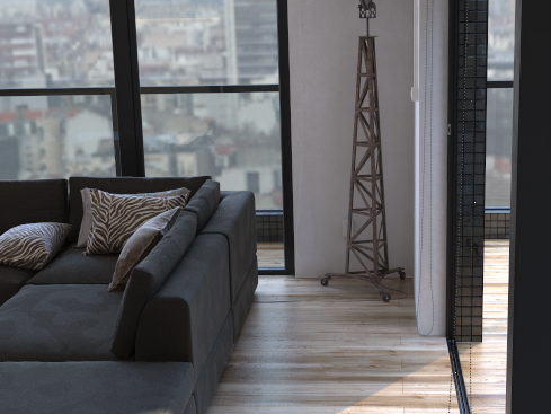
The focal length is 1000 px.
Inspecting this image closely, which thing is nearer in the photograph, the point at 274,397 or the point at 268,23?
the point at 274,397

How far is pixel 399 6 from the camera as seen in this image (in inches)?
216

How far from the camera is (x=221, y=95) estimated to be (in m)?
5.79

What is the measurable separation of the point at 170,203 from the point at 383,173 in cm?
133

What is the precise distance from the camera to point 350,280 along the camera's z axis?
5.81 meters

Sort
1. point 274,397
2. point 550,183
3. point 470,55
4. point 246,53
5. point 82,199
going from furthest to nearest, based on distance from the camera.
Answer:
1. point 246,53
2. point 82,199
3. point 470,55
4. point 274,397
5. point 550,183

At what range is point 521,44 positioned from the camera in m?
2.01

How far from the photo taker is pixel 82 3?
576cm

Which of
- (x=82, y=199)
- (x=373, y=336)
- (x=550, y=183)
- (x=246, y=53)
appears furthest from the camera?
(x=246, y=53)

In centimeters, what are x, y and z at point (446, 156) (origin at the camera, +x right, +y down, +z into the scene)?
(80, -24, 466)

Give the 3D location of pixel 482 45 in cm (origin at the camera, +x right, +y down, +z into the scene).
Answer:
(94, -73, 453)

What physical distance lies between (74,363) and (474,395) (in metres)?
1.69

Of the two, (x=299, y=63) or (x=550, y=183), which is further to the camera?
(x=299, y=63)

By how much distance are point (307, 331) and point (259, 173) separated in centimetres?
123

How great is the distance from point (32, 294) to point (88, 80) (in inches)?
70.6

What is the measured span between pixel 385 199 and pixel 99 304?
6.74 ft

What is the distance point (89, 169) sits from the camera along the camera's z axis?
19.6 ft

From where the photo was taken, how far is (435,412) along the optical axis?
3.99 m

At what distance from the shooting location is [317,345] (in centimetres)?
477

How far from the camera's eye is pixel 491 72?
41.9 meters

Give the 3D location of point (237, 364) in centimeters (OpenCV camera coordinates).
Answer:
(-17, 72, 457)

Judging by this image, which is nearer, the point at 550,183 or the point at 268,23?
the point at 550,183

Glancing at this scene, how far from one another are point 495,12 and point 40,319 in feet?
130
